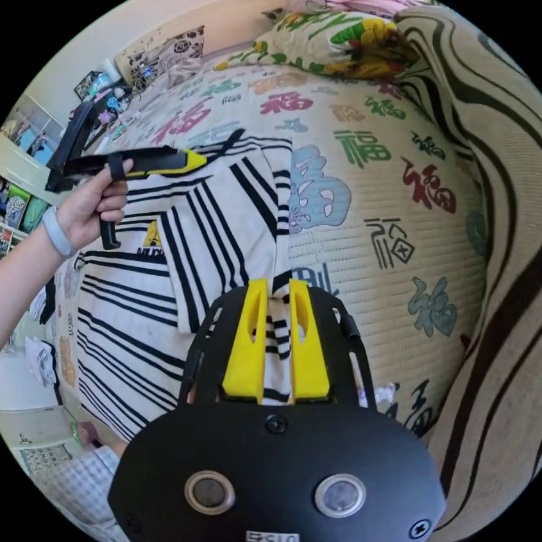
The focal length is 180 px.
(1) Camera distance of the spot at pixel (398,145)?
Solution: About 9.4 inches
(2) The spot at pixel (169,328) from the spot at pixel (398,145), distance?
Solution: About 19.4 inches
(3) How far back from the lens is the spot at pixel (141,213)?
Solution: About 11.8 inches
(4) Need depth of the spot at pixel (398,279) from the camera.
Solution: About 7.3 inches
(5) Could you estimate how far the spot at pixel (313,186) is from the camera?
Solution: About 9.3 inches
